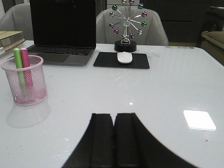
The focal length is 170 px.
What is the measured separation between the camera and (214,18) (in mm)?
1855

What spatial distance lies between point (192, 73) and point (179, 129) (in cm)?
30.1

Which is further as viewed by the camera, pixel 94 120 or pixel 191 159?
pixel 191 159

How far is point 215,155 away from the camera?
0.303 metres

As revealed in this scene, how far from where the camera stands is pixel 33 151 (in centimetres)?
30.6

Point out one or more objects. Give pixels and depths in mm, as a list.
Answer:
- holder (24, 81): 390 mm

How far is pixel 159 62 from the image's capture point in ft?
2.235

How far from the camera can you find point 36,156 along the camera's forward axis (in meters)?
0.297

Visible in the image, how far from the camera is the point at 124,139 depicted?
0.297ft

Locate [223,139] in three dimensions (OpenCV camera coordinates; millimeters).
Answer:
(218, 115, 337)

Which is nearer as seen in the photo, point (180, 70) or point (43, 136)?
point (43, 136)

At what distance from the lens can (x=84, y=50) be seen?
76.8cm

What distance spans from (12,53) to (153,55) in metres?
0.610

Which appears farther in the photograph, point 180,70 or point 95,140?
point 180,70

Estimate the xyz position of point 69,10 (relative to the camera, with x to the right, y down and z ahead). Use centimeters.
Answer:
(-18.4, -30.6, 76.6)

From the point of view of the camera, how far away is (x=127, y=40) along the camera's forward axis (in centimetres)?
78.6

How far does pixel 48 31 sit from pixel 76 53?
0.194 metres

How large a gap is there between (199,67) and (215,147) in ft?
1.262
